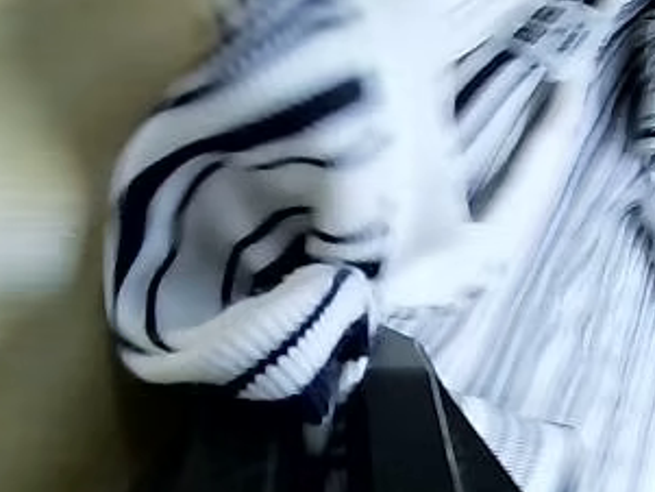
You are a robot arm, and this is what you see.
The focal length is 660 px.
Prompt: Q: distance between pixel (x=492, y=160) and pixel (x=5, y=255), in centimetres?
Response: That's roughly 9 cm.

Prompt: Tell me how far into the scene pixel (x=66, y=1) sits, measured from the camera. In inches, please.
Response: It's about 3 in away.

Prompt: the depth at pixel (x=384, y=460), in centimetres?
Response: It's 6 cm away.

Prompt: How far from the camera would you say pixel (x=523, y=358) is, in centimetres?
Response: Depth: 14 cm.

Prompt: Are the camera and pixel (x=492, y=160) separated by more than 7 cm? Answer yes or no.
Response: yes

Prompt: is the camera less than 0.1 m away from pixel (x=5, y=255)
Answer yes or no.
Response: yes

